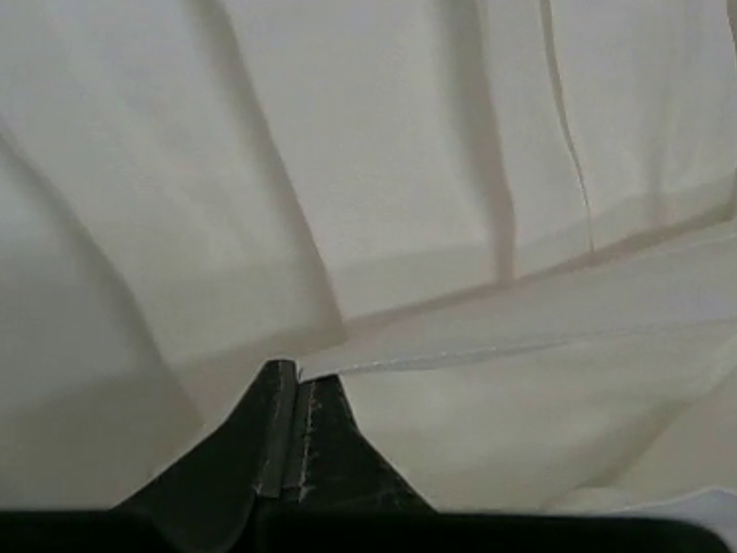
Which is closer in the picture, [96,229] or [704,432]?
[96,229]

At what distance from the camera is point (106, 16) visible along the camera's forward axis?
0.177 meters

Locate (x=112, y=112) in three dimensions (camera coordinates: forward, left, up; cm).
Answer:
(18.4, 6.1, 3.9)

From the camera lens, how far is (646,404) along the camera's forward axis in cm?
27.5

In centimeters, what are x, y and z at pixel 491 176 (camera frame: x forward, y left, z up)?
(23.0, -3.6, 2.9)

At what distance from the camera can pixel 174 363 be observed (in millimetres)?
207

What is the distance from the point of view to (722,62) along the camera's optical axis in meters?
0.247

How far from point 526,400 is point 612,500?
0.215 feet

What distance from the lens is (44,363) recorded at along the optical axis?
19.3 centimetres

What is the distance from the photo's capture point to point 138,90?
0.185 metres

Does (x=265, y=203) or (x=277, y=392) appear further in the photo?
(x=265, y=203)

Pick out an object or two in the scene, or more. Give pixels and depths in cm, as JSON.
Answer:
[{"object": "clothing", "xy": [305, 88], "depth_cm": 20.1}]

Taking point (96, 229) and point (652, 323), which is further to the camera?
point (652, 323)

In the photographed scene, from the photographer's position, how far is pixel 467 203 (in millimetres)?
231

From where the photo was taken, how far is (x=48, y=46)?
6.82 inches

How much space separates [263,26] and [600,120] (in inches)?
4.26

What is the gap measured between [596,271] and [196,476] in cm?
18.4
